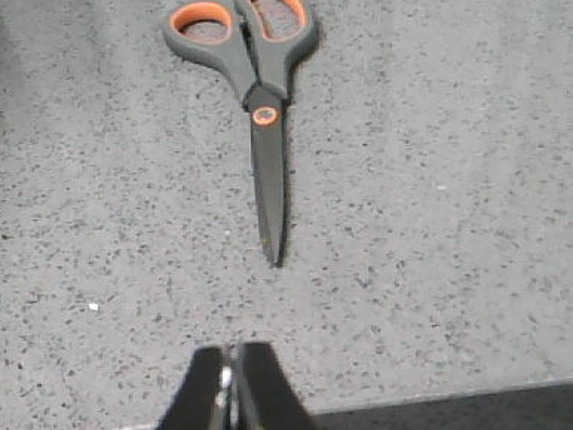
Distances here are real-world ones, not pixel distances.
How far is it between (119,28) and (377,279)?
0.224 metres

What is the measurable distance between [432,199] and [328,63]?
0.344ft

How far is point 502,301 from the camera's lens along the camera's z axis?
0.855 feet

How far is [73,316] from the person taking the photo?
0.268m

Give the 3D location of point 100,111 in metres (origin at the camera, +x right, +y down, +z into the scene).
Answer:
(-0.092, -0.051, 0.351)

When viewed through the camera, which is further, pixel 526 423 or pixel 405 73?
pixel 405 73

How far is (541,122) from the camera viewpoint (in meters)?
0.322

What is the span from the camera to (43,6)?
1.397ft

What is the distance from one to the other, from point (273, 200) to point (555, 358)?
11.6 cm

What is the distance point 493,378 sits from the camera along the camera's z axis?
9.48 inches

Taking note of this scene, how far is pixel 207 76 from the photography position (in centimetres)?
36.5

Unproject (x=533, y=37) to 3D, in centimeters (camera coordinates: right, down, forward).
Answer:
(12.0, -8.7, 36.5)

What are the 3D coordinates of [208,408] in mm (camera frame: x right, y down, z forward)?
(-10, 24, 92)

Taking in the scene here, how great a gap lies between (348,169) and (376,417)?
11.0 cm

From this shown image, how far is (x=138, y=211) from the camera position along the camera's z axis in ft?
0.994

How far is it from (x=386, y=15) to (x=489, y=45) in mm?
57

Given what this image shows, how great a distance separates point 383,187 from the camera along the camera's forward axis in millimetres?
302

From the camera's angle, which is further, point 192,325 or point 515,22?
point 515,22

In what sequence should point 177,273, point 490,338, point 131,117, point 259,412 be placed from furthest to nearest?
point 131,117 > point 177,273 > point 490,338 > point 259,412

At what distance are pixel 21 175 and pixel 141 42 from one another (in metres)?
0.110

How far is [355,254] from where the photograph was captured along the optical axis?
0.279 m

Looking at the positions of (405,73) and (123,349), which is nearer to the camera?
(123,349)

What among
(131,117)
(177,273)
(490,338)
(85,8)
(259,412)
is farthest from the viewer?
(85,8)
